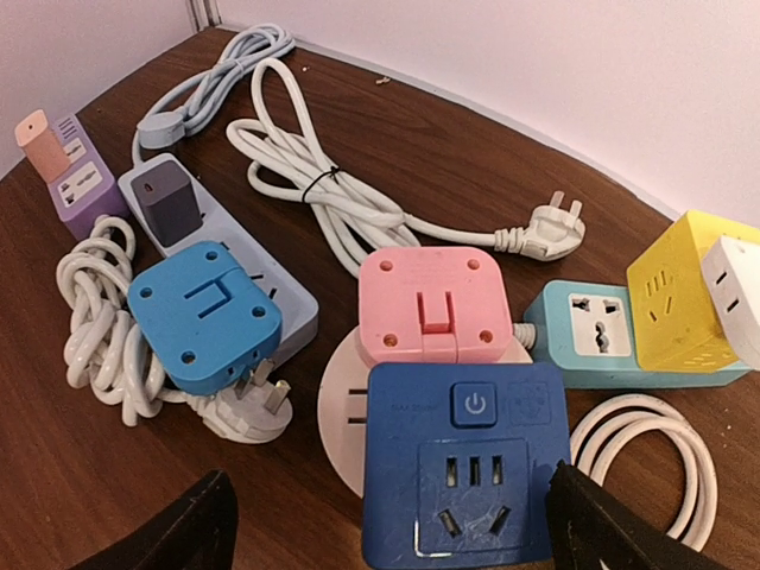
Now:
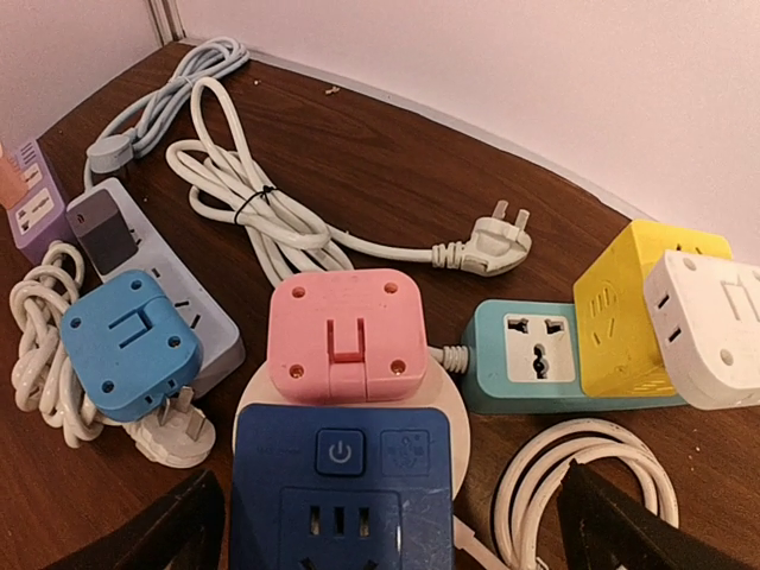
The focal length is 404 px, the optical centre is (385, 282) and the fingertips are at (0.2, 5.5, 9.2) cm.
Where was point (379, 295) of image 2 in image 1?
[463, 270]
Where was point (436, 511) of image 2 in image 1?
[559, 455]
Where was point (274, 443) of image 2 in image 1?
[409, 399]
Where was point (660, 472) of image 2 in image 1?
[701, 444]
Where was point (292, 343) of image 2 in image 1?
[384, 314]
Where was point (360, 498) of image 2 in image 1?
[493, 447]
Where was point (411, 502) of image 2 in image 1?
[537, 449]
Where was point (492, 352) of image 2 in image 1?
[560, 327]
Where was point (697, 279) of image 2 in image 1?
[746, 260]
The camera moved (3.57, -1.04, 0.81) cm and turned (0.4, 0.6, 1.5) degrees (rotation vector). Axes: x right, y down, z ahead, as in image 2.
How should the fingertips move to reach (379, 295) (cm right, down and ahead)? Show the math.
In image 1: (463, 270)
Lens distortion: small
With the camera's turn undone = (463, 270) rotated by (-0.4, -0.6, -1.5) degrees = (458, 271)
Disparity in x = 458 - 379 = 79 px
Pixels from centre = 458 - 385 = 73 px
Depth = (focal length * move right - pixels from centre * move ahead) / disparity = (404 * 3.57 - 73 * 0.81) / 79 = (1442.28 - 59.13) / 79 = 1383.15 / 79 = 17.5 cm
Right of the camera = (x - centre x) * depth / focal length = (379 - 385) * 17.5 / 404 = -0.3 cm
Down from the camera = (y - centre y) * depth / focal length = (295 - 282) * 17.5 / 404 = 0.6 cm
From the fingertips = (right, down, depth) - fingertips = (-0.3, 0.6, 17.5) - (0.2, 5.5, 9.2) = (-0.5, -4.9, 8.3) cm
If I closed now, would that point be between the fingertips? no
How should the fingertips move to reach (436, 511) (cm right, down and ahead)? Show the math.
In image 1: (559, 455)
Lens distortion: too large to triangulate
Estimated depth ~ 9.2 cm
Right of the camera ~ 1.3 cm
Down from the camera ~ 5.9 cm
From the fingertips = (right, down, depth) - fingertips = (1.3, 5.9, 9.2) - (0.2, 5.5, 9.2) = (1.1, 0.4, 0.0) cm
If I closed now, would that point be between the fingertips? yes
